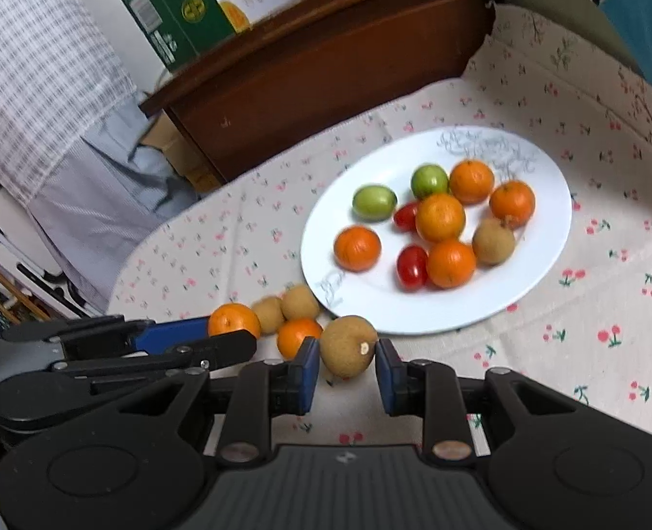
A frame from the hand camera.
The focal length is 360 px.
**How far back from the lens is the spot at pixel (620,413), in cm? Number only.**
11.8

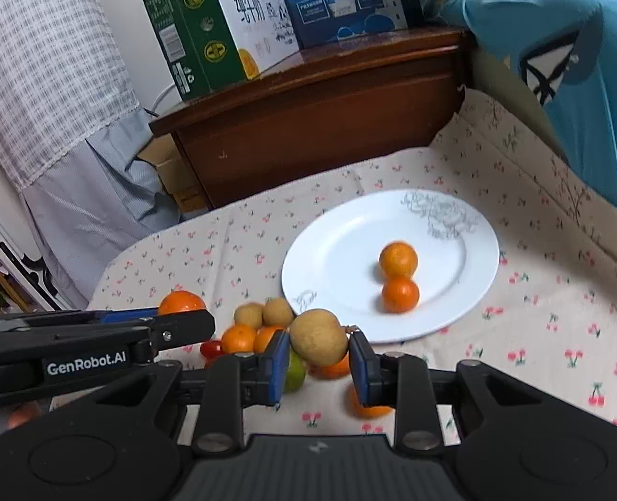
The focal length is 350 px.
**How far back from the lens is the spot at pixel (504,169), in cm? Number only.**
33.8

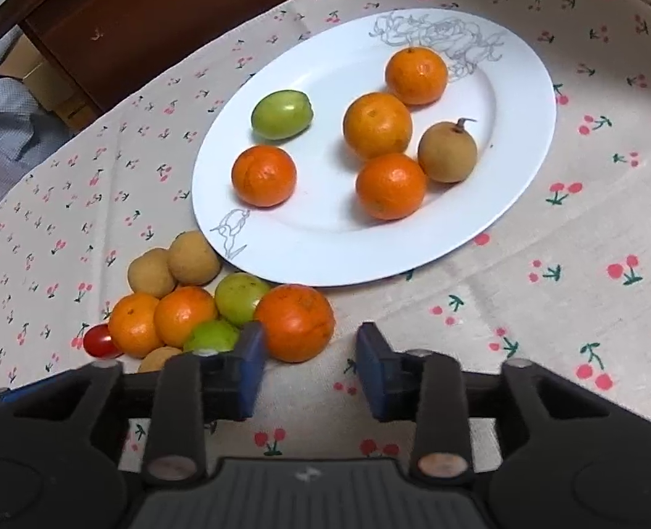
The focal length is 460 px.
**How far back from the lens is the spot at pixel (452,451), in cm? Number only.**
6.4

